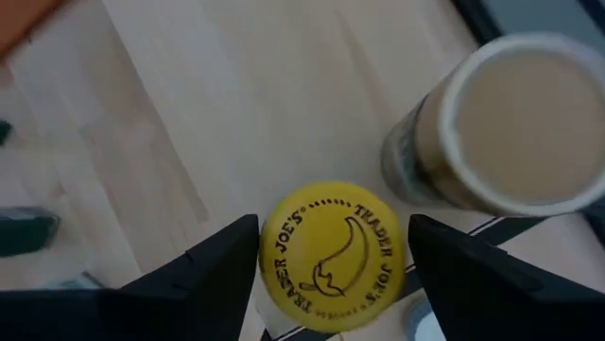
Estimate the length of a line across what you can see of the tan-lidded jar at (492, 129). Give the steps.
Physical size: about 5.8 cm
Endpoints: (492, 41), (492, 215)
Size in the image = 215 - 41 = 174 px
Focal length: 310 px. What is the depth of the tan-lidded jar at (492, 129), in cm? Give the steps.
Depth = focal length * physical size / size in the image = 310 * 5.8 / 174 = 10.3 cm
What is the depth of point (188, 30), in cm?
22.4
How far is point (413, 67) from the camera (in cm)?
21.8
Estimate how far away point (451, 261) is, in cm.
7.8
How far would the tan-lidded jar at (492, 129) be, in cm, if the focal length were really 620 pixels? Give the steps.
Depth = focal length * physical size / size in the image = 620 * 5.8 / 174 = 20.7 cm
